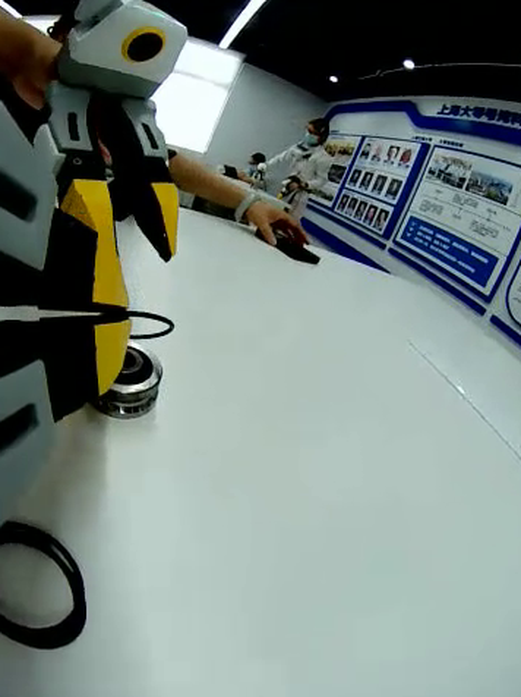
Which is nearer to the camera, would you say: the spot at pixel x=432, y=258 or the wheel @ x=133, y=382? wheel @ x=133, y=382
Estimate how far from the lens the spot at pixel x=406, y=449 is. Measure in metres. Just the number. 0.2
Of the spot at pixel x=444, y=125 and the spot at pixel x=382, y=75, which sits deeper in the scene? spot at pixel x=382, y=75
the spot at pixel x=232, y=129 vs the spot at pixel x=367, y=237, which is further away spot at pixel x=232, y=129
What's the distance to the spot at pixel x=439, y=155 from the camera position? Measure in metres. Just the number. 2.0
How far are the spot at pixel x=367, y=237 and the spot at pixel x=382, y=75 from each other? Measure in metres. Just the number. 2.0
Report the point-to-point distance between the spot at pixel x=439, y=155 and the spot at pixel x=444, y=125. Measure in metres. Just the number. 0.3
